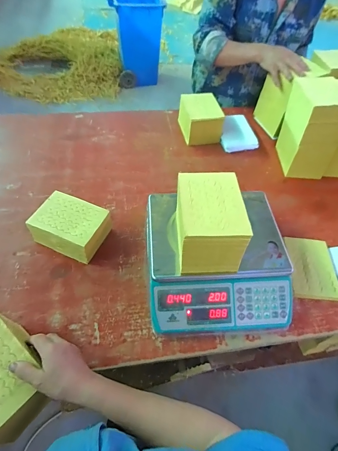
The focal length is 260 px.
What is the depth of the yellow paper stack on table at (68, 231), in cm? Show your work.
Endpoints: (36, 210), (104, 240)
True size ≈ 18.6 cm
Size in pixels = sqrt((104 - 36)^2 + (240 - 210)^2) = 74 px
Distance from the camera = focal length * true size / size in pixels = 260 * 18.6 / 74 = 65.4 cm
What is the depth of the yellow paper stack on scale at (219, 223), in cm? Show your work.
Endpoints: (214, 172), (214, 273)
True size ≈ 20.7 cm
Size in pixels = 273 - 172 = 101 px
Distance from the camera = focal length * true size / size in pixels = 260 * 20.7 / 101 = 53.3 cm
